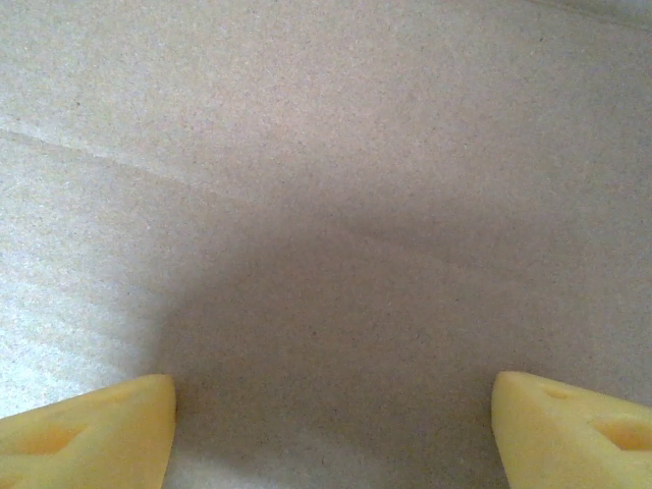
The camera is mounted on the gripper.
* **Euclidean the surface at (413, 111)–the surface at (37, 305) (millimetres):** 105
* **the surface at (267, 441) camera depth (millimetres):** 95
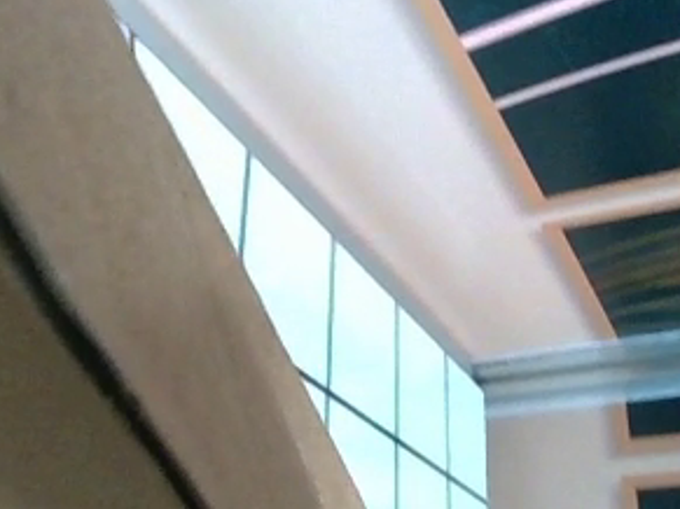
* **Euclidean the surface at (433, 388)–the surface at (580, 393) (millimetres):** 198
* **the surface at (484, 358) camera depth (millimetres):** 837
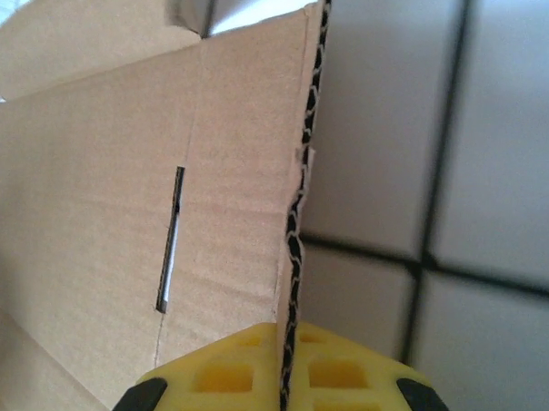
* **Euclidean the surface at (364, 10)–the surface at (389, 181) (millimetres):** 51
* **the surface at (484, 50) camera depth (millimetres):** 82
